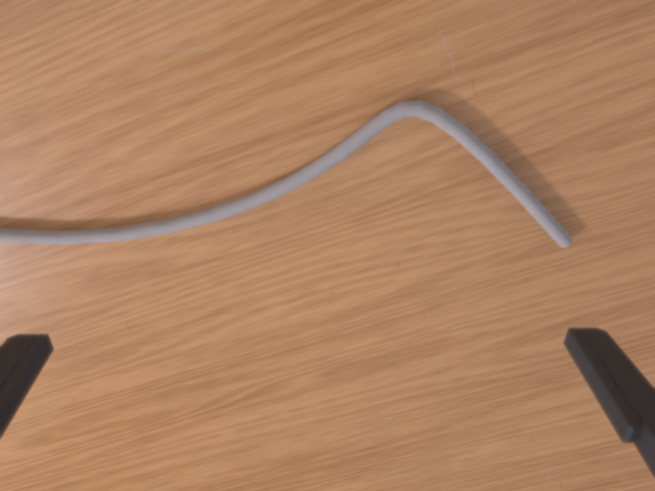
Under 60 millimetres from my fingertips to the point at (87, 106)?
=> No
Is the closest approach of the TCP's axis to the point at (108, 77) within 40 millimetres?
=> No
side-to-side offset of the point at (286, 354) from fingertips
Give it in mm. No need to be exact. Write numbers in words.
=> Left: fourteen millimetres
